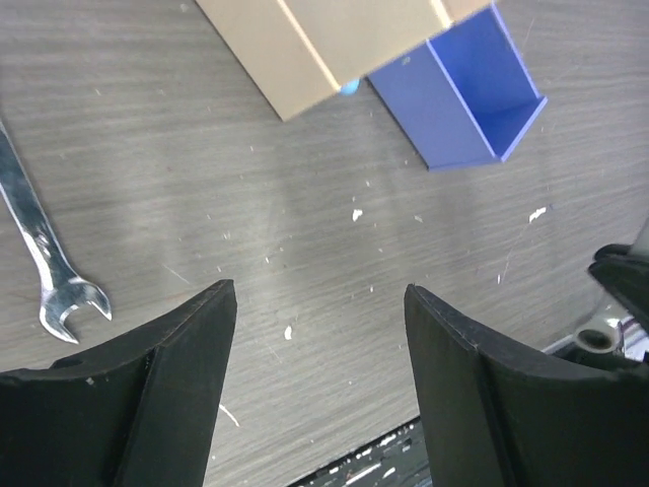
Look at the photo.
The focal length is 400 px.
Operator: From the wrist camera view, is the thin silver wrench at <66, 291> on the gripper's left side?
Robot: yes
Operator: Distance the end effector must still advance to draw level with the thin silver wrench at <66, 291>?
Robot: 39 mm
